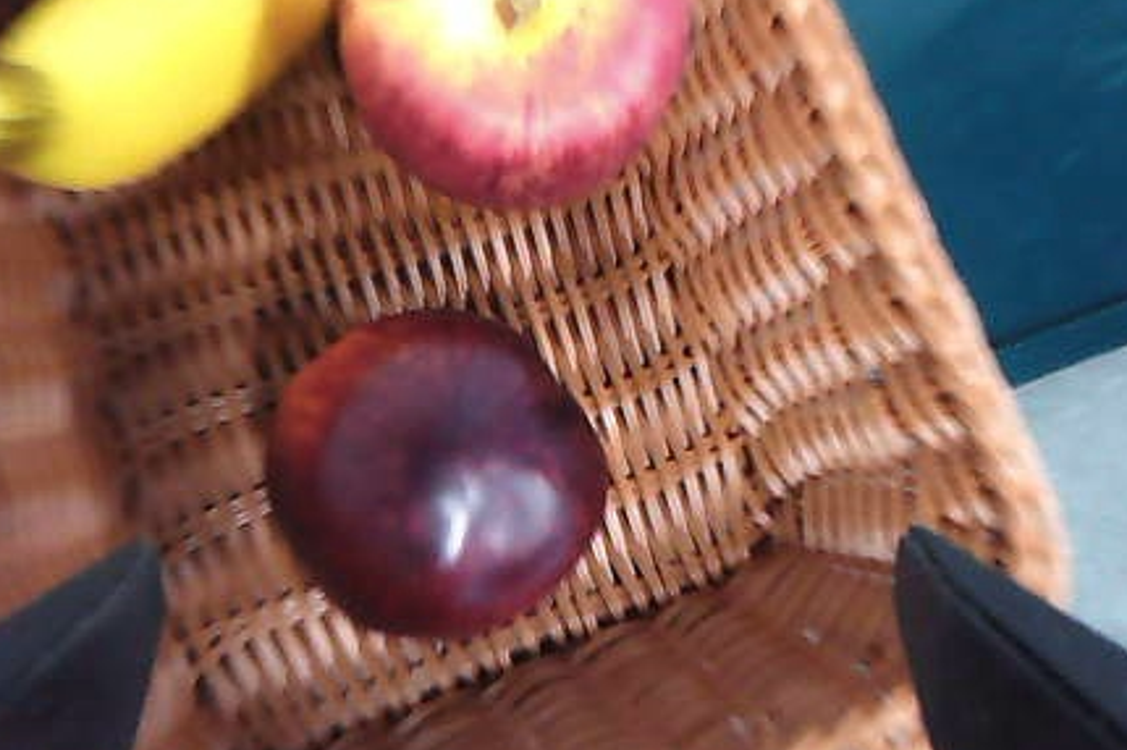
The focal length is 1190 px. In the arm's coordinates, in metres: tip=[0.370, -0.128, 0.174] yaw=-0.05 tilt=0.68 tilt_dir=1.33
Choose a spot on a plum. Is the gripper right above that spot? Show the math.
Plum: pixel (439, 473)
Where the gripper would land: (471, 602)
Offset right in the picture ≈ -0.006 m
Offset up in the picture ≈ 0.021 m
Picture right, in the arm's axes = (cos(yaw), sin(yaw)) = (cos(-0.05), sin(-0.05)) = (0.999, -0.050)
Picture up, in the arm's axes = (-sin(yaw), cos(yaw)) = (0.050, 0.999)
Move = offset right × picture right + offset up × picture up = -0.006 × (0.999, -0.050) + 0.021 × (0.050, 0.999) = (-0.005, 0.021) m
Target = tip + move = (0.370, -0.128) + (-0.005, 0.021) = (0.365, -0.107) m
Distance to move = √((-0.005)² + 0.021²) = 0.022 m
Lined up (within 0.02 m)? 0.022 ≥ 0.02, so no
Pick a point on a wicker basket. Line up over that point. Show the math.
Wicker basket: pixel (829, 255)
Where the gripper would land: (471, 602)
Offset right in the picture ≈ 0.075 m
Offset up in the picture ≈ 0.069 m
Picture right, in the arm's axes = (cos(yaw), sin(yaw)) = (cos(-0.05), sin(-0.05)) = (0.999, -0.050)
Picture up, in the arm's axes = (-sin(yaw), cos(yaw)) = (0.050, 0.999)
Move = offset right × picture right + offset up × picture up = 0.075 × (0.999, -0.050) + 0.069 × (0.050, 0.999) = (0.078, 0.065) m
Target = tip + move = (0.370, -0.128) + (0.078, 0.065) = (0.448, -0.063) m
Distance to move = √(0.078² + 0.065²) = 0.102 m
Lined up before moving (within 0.02 m)? 0.102 ≥ 0.02, so no
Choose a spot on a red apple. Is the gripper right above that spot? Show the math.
Red apple: pixel (515, 19)
Where the gripper would land: (471, 602)
Offset right in the picture ≈ 0.007 m
Offset up in the picture ≈ 0.103 m
Picture right, in the arm's axes = (cos(yaw), sin(yaw)) = (cos(-0.05), sin(-0.05)) = (0.999, -0.050)
Picture up, in the arm's axes = (-sin(yaw), cos(yaw)) = (0.050, 0.999)
Move = offset right × picture right + offset up × picture up = 0.007 × (0.999, -0.050) + 0.103 × (0.050, 0.999) = (0.012, 0.103) m
Target = tip + move = (0.370, -0.128) + (0.012, 0.103) = (0.382, -0.025) m
Distance to move = √(0.012² + 0.103²) = 0.104 m
Lined up (within 0.02 m)? 0.104 ≥ 0.02, so no
